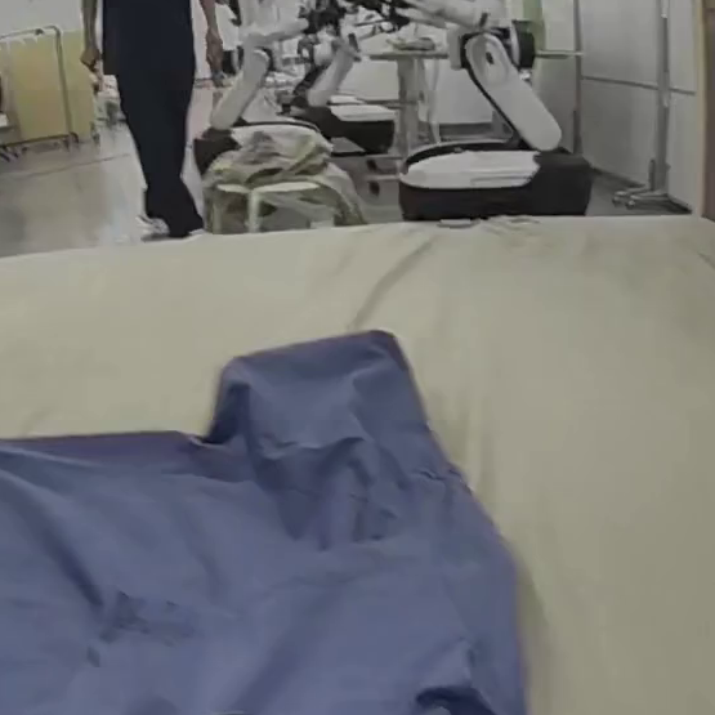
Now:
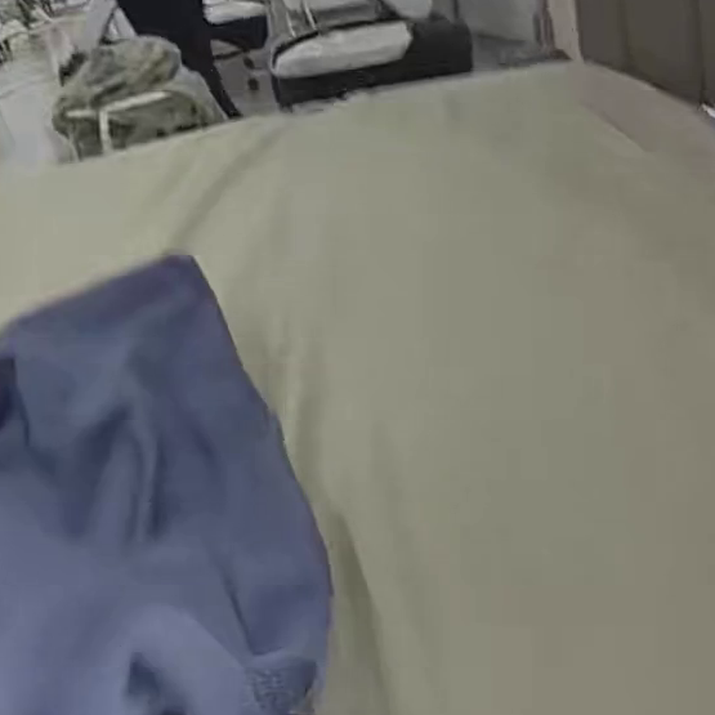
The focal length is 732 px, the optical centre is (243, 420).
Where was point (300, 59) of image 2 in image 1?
[431, 172]
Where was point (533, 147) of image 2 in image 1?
[659, 290]
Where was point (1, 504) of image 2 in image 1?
[228, 501]
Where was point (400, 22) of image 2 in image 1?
[528, 151]
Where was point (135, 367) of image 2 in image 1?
[353, 411]
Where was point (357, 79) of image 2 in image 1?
[487, 199]
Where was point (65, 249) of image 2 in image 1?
[250, 308]
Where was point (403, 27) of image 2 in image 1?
[531, 157]
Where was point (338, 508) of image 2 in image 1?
[513, 539]
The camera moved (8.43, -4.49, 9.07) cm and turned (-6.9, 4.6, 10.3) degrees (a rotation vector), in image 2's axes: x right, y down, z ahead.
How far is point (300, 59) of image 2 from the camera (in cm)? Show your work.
In image 1: (431, 172)
Lens distortion: too large to triangulate
Estimated depth ≈ 226.5 cm
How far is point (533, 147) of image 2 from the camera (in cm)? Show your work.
In image 1: (659, 290)
Lens distortion: too large to triangulate
Estimated depth ≈ 64.4 cm
